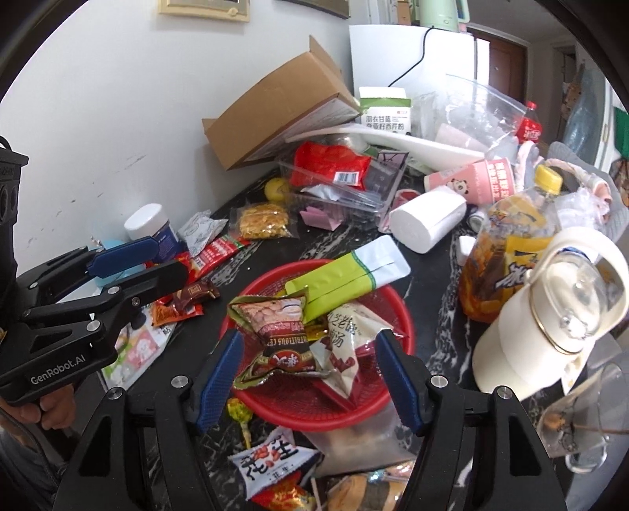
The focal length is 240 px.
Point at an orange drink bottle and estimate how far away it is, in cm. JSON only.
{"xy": [507, 252], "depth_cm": 16.9}
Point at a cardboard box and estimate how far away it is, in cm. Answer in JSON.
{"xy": [275, 118], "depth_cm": 30.7}
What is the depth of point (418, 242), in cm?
32.8
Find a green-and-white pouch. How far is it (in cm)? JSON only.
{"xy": [346, 275], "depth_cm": 24.4}
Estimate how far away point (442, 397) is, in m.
0.07
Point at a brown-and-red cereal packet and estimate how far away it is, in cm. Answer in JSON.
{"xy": [275, 326], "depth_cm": 19.1}
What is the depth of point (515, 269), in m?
0.17
